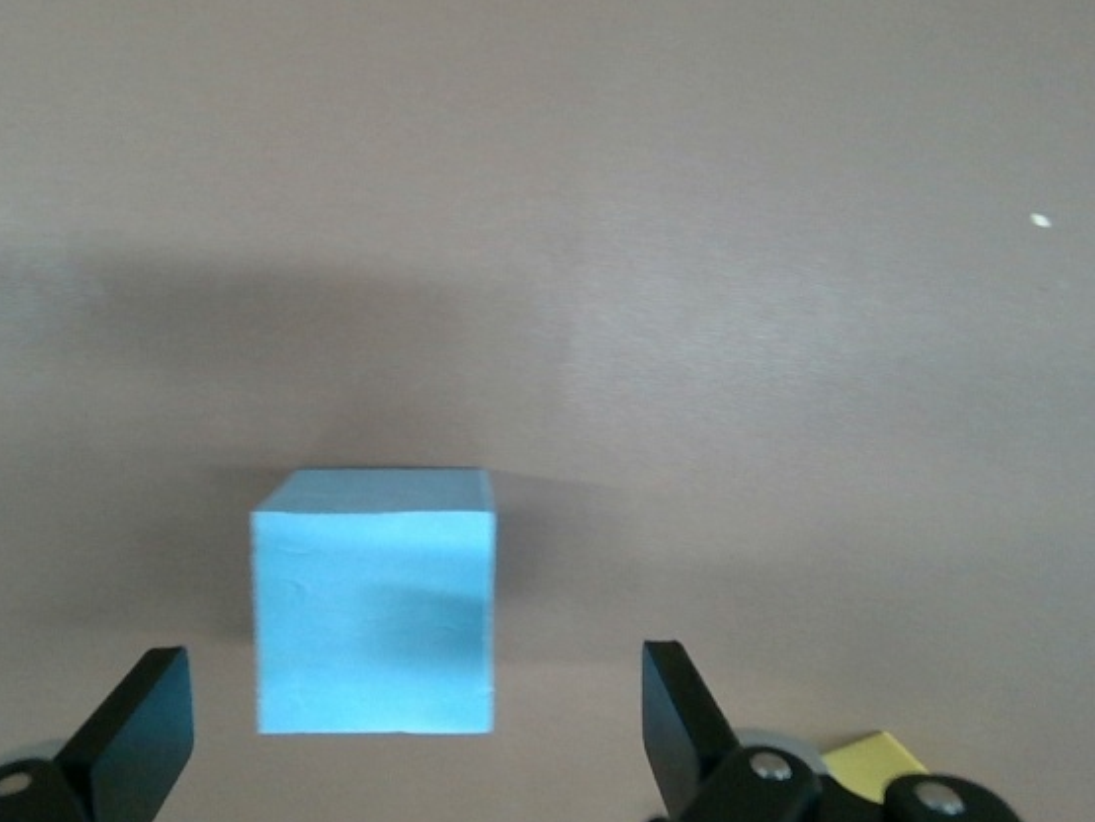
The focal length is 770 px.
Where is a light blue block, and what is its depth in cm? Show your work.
Position in the image: (372, 558)
Edges: (255, 600), (493, 600)
Apparent size = 493 - 255 = 238 px
Physical size ≈ 6.1 cm
Depth = focal length * physical size / apparent size = 770 * 6.1 / 238 = 19.7 cm
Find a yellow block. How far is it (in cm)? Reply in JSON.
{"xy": [864, 765], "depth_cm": 25.1}
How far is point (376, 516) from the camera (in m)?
0.196
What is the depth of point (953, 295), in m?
0.250
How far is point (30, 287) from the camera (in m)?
0.246
